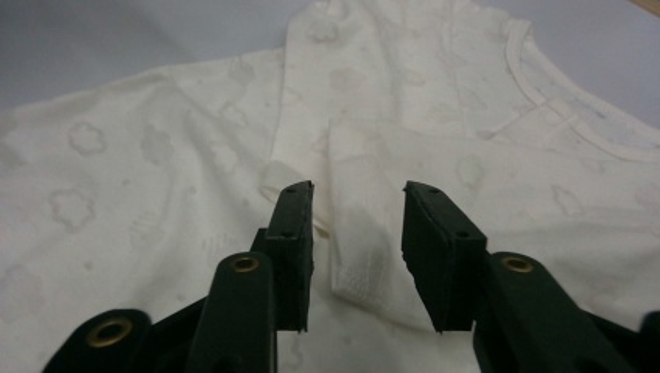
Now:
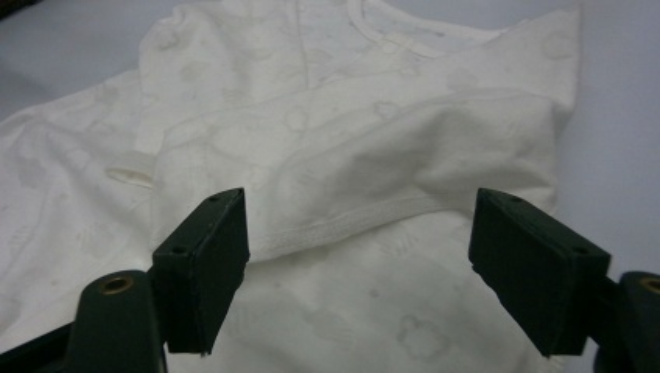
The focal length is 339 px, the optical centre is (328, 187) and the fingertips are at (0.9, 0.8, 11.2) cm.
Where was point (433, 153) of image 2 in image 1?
[627, 283]
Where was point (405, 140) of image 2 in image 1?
[612, 263]
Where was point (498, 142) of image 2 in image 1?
out of view
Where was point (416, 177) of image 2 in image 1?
[595, 299]
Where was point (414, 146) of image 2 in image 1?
[618, 273]
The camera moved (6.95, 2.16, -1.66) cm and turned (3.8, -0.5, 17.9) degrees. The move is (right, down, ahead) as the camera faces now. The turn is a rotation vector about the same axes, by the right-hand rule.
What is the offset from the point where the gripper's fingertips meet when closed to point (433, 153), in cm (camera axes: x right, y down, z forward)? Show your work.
Same point in image 1: (627, 283)
Lens distortion: small
With the camera's turn undone = (627, 283) rotated by (-3.8, 0.5, -17.9) degrees = (655, 208)
Disparity in x = 655 − 433 = 222 px
Pixels from centre = 655 − 328 = 327 px
Depth = (focal length × move right − pixels from centre × move ahead) / disparity = (339 × 6.95 − 327 × (-1.66)) / 222 = (2356.05 − (-542.82)) / 222 = 2898.87 / 222 = 13.1 cm
Right of the camera = (x − centre x) × depth / focal length = (433 − 328) × 13.1 / 339 = 4.1 cm
Down from the camera = (y − centre y) × depth / focal length = (153 − 187) × 13.1 / 339 = -1.3 cm
From the fingertips = (right, down, depth) − fingertips = (4.1, -1.3, 13.1) − (0.9, 0.8, 11.2) = (3.2, -2.1, 1.9) cm
Between the fingers? no
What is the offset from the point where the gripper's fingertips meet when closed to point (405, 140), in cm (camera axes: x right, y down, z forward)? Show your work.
Same point in image 1: (612, 263)
Lens distortion: small
With the camera's turn undone = (612, 263) rotated by (-3.8, 0.5, -17.9) degrees = (633, 194)
Disparity in x = 633 − 405 = 228 px
Pixels from centre = 633 − 328 = 305 px
Depth = (focal length × move right − pixels from centre × move ahead) / disparity = (339 × 6.95 − 305 × (-1.66)) / 228 = (2356.05 − (-506.3)) / 228 = 2862.35 / 228 = 12.6 cm
Right of the camera = (x − centre x) × depth / focal length = (405 − 328) × 12.6 / 339 = 2.9 cm
Down from the camera = (y − centre y) × depth / focal length = (140 − 187) × 12.6 / 339 = -1.7 cm
From the fingertips = (right, down, depth) − fingertips = (2.9, -1.7, 12.6) − (0.9, 0.8, 11.2) = (2.0, -2.5, 1.4) cm
Between the fingers? no
